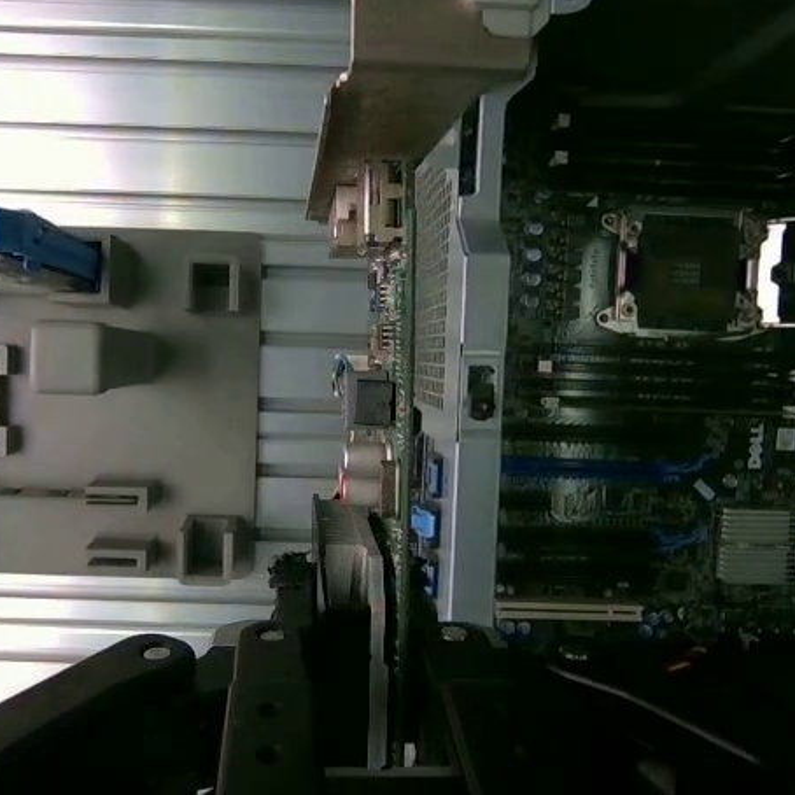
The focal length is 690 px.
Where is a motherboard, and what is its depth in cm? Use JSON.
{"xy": [687, 414], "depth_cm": 40.0}
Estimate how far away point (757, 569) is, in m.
0.400
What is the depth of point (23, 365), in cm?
40.8
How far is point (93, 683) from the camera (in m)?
0.091
